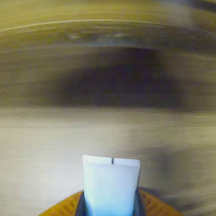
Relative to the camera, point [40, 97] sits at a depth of 7.9 inches.
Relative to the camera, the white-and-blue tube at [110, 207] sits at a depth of 4.2 inches.
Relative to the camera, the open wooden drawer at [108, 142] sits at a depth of 6.8 inches.
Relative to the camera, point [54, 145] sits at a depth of 6.8 inches.
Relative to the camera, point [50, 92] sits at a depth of 8.0 inches.
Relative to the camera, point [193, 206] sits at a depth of 5.4 inches.
